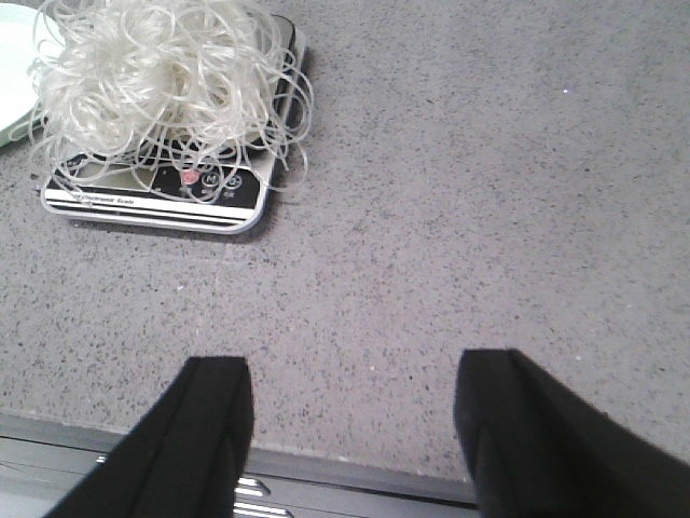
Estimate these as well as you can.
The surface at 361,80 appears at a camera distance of 44 centimeters.
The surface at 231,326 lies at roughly 32 centimeters from the camera.
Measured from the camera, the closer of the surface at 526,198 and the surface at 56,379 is the surface at 56,379.
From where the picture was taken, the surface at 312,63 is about 45 centimeters away.
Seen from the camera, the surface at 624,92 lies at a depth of 42 centimeters.
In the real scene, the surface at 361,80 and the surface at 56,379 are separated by 31 centimeters, point to point.
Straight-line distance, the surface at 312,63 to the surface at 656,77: 28 centimeters.
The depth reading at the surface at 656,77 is 43 centimeters.
